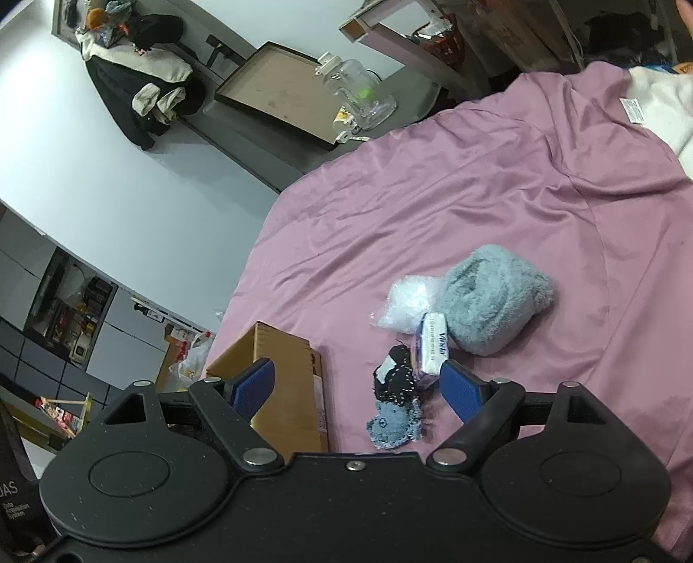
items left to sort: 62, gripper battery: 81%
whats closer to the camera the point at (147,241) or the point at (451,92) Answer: The point at (451,92).
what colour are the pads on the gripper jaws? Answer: The gripper pads are blue.
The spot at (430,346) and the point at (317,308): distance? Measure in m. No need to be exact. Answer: Approx. 0.25 metres.
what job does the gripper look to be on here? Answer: It looks like it's picking up or sorting the small items lying on the bed.
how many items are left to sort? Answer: There are 62 items left to sort.
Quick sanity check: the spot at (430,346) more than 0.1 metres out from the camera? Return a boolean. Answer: True
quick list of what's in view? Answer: A cardboard box, a fluffy bundle, a small printed box, a clear plastic bag, a small dark and blue fabric item, a glass jar and a tray.
